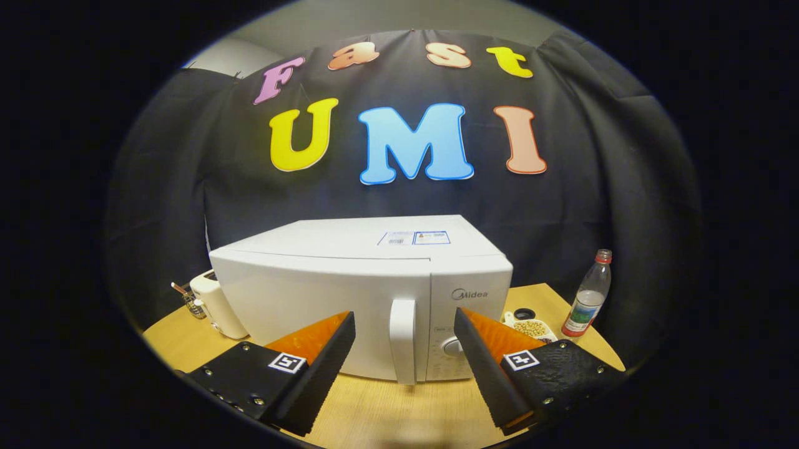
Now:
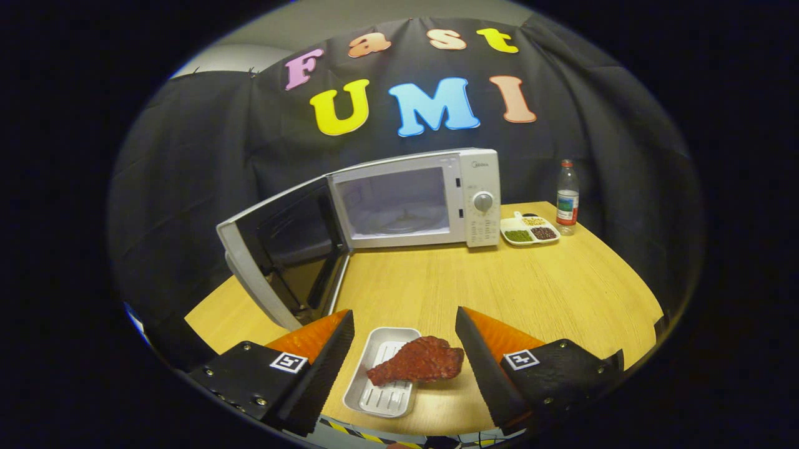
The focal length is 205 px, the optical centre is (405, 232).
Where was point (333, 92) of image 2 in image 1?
[296, 113]
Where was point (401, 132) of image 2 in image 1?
[364, 178]
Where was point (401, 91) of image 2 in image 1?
[375, 118]
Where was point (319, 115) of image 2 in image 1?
[274, 141]
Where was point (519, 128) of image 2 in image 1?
[523, 182]
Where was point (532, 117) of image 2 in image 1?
[541, 167]
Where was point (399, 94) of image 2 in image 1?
[371, 122]
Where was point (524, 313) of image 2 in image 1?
out of view
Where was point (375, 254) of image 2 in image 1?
hidden
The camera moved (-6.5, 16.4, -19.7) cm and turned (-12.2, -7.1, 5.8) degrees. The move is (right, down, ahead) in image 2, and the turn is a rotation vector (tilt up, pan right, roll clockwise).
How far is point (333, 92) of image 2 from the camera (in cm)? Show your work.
Match in image 1: (296, 113)
Lens distortion: too large to triangulate
Estimated depth ≈ 70.3 cm
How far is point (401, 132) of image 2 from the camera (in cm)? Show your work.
Match in image 1: (364, 178)
Lens distortion: too large to triangulate
Estimated depth ≈ 75.9 cm
